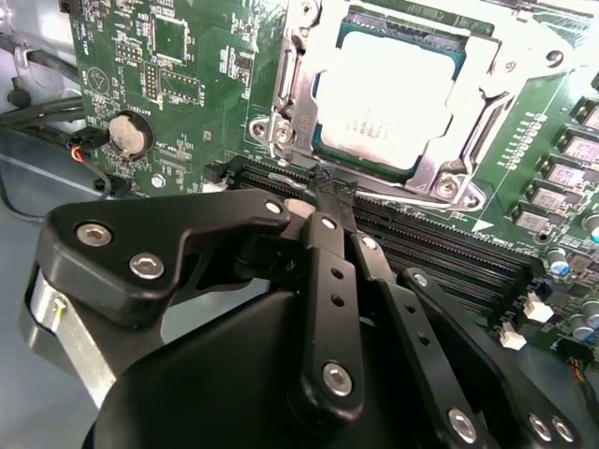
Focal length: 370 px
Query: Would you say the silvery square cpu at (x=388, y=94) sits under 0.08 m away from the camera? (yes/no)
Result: no
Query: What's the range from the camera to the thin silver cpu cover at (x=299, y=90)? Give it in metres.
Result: Depth: 0.142 m.
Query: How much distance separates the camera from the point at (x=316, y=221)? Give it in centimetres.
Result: Around 11.4 cm.
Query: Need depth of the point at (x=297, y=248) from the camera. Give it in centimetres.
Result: 11.1 cm, roughly.
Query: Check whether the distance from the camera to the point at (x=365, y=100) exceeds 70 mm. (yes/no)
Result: yes
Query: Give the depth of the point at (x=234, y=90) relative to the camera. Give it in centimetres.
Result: Somewhere near 15.7 cm.
